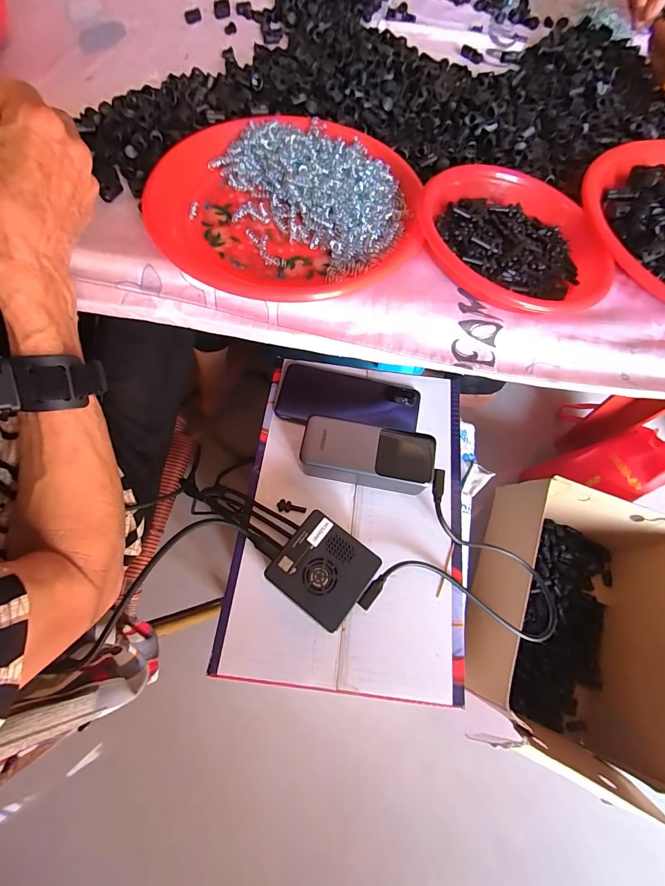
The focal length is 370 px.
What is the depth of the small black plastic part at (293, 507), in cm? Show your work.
Edges: (276, 505), (306, 508)
Actual size: about 3.1 cm
Apparent size = sqrt((306 - 276)^2 + (508 - 505)^2) = 30 px
Depth = focal length * actual size / apparent size = 370 * 3.1 / 30 = 38.2 cm
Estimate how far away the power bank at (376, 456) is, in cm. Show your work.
Edges: (301, 444), (434, 468)
Actual size: about 13.9 cm
Apparent size = sqrt((434 - 301)^2 + (468 - 444)^2) = 135 px
Depth = focal length * actual size / apparent size = 370 * 13.9 / 135 = 38.1 cm
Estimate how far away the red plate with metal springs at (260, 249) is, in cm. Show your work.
Edges: (141, 208), (420, 208)
Actual size: about 23.8 cm
Apparent size = 420 - 141 = 279 px
Depth = focal length * actual size / apparent size = 370 * 23.8 / 279 = 31.6 cm
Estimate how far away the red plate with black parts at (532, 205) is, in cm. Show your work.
Edges: (418, 216), (614, 275)
Actual size: about 16.8 cm
Apparent size = sqrt((614 - 418)^2 + (275 - 216)^2) = 205 px
Depth = focal length * actual size / apparent size = 370 * 16.8 / 205 = 30.3 cm
